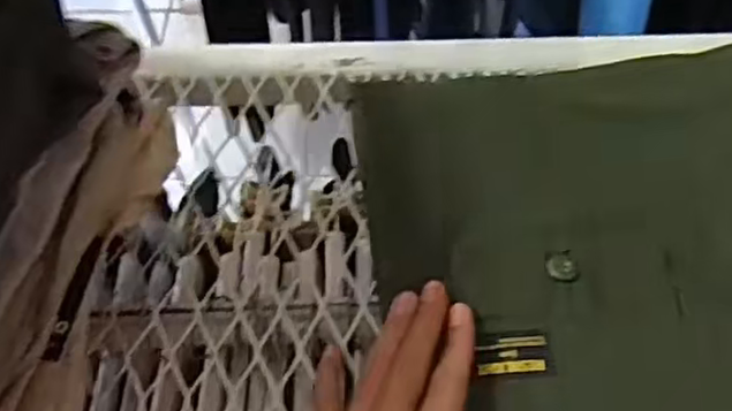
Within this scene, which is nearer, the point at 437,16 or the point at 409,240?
the point at 409,240

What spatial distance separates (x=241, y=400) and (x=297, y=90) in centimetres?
23.3

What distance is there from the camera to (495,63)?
582 millimetres

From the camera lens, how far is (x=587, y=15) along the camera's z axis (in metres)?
1.510

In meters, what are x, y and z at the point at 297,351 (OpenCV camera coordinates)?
(-0.040, 0.087, 0.465)

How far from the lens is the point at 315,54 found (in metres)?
0.592

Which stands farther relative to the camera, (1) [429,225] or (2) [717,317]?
(1) [429,225]

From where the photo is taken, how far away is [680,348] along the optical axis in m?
0.420

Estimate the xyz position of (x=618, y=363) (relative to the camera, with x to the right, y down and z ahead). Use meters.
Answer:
(0.142, 0.089, 0.423)

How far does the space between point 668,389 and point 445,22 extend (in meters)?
1.137

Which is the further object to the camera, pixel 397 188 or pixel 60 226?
pixel 397 188

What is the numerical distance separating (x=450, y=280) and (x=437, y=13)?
107.0 centimetres

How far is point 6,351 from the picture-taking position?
1.190 feet

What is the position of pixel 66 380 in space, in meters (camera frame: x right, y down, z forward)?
(-0.159, 0.094, 0.430)

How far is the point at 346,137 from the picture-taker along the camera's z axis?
547mm

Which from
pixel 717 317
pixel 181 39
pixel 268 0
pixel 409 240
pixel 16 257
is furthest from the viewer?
pixel 181 39

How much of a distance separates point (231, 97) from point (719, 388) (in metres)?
0.380

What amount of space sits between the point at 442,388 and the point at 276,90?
26.9 cm

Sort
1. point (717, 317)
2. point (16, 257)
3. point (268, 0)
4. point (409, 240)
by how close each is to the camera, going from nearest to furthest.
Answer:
point (16, 257) → point (717, 317) → point (409, 240) → point (268, 0)

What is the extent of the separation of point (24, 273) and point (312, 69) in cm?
26.9

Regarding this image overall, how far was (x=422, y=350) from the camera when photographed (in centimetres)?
42.4

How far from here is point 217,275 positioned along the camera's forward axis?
1.644ft

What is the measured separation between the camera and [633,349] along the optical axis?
1.397 feet
